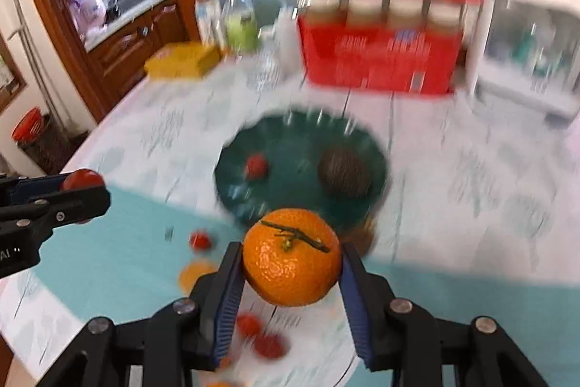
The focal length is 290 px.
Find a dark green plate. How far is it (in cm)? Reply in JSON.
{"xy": [294, 138], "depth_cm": 46.2}
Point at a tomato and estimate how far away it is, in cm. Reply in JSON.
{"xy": [270, 346], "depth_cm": 25.4}
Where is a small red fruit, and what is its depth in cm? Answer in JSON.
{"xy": [256, 168], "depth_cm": 40.7}
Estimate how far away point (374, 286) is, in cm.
8.9
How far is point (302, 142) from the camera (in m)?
0.455
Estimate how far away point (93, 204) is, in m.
0.139
